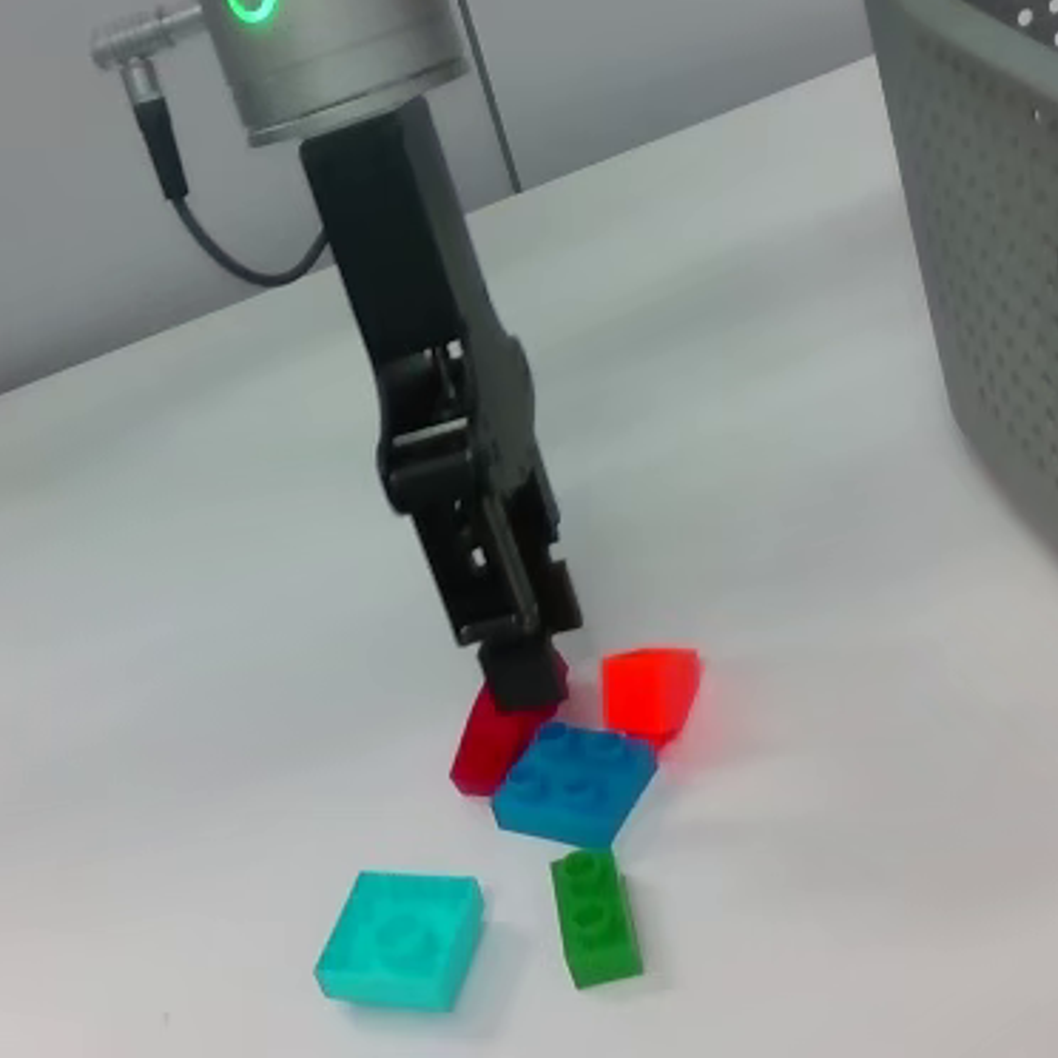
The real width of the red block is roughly 1.0 inches.
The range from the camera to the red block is 17.7 inches.
